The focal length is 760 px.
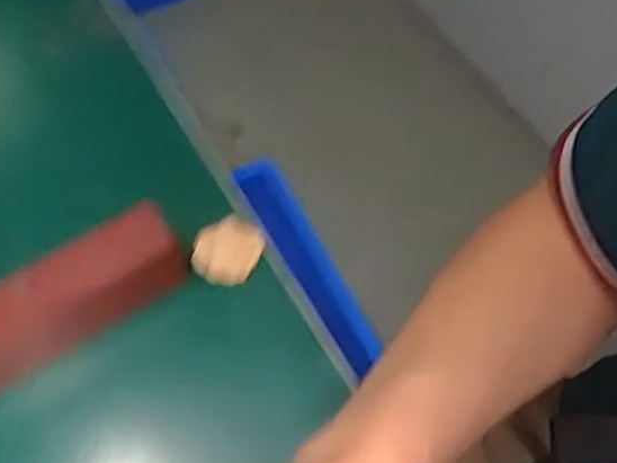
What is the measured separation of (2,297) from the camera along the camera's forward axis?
0.303m

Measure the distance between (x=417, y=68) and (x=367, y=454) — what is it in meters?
1.626

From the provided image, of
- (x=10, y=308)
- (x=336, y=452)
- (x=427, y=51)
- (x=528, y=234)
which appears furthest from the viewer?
(x=427, y=51)

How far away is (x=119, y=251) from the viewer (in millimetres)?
314

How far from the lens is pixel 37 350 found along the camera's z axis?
31.0cm

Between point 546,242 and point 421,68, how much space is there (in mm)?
1503

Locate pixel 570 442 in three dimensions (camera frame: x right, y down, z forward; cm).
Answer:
(13.3, 10.8, 40.5)

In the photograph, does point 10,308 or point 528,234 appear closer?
point 10,308

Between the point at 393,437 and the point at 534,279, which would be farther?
the point at 534,279

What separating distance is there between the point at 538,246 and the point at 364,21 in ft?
5.375

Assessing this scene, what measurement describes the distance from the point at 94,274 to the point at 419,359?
0.136 m

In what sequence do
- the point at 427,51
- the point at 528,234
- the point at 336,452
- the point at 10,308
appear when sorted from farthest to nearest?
the point at 427,51 → the point at 528,234 → the point at 10,308 → the point at 336,452

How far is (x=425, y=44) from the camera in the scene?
5.876 feet

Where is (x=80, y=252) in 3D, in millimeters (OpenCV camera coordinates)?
(-96, 9, 312)

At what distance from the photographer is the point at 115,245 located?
31.4 cm

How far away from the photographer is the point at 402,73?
180.7 cm

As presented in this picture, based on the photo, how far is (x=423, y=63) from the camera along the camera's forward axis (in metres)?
1.787

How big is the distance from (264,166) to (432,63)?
0.847m

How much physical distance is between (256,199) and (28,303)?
0.731m

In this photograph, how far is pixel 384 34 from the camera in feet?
6.303

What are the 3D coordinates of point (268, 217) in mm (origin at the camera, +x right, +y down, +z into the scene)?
(-55, -18, 1035)

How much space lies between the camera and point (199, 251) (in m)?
0.358
